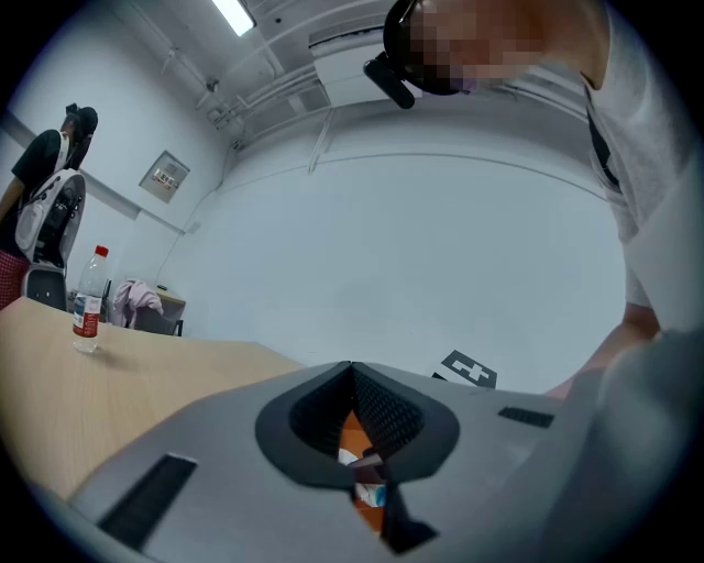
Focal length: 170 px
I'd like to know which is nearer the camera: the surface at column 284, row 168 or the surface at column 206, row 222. The surface at column 284, row 168.
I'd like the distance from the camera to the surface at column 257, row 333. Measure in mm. 880 mm.
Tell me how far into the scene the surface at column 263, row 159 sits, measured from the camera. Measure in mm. 1625 mm.
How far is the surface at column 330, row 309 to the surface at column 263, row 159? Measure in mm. 2058 mm.
